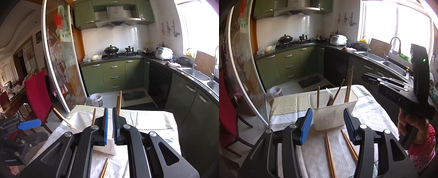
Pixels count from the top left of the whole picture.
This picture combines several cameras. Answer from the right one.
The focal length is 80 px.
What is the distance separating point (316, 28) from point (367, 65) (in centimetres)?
179.2

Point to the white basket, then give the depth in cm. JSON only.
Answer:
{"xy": [334, 108], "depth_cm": 22.3}

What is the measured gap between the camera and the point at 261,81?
126.7 centimetres

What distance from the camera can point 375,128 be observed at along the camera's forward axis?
0.309 metres

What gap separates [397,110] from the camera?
68.2 centimetres

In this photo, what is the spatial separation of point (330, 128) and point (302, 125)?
0.856ft

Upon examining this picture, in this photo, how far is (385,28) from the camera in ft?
2.924

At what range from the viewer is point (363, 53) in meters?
1.125

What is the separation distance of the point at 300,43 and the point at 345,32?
38.36 inches

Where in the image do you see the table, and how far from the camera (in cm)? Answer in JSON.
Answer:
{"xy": [369, 113], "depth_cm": 37.8}

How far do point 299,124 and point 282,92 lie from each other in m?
1.656

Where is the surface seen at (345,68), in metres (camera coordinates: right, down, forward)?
(0.255, -0.315, 1.197)

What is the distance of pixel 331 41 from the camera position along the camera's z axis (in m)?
1.392

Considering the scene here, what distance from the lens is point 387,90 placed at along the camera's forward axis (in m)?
0.103

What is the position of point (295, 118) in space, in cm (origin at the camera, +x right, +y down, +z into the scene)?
(-14.4, 13.0, 34.4)

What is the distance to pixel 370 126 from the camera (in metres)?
0.320

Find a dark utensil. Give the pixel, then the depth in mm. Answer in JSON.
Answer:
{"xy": [330, 99], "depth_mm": 260}

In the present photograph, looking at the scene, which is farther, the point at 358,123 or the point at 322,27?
the point at 322,27

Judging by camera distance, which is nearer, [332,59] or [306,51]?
[332,59]

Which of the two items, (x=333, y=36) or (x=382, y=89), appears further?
(x=333, y=36)
